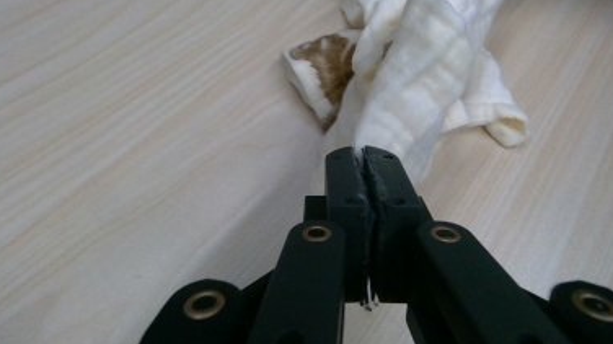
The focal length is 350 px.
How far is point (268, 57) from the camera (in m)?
0.199
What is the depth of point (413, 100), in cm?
12.2
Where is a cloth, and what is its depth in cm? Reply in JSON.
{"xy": [395, 79], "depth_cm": 12.1}
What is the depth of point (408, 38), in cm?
12.2
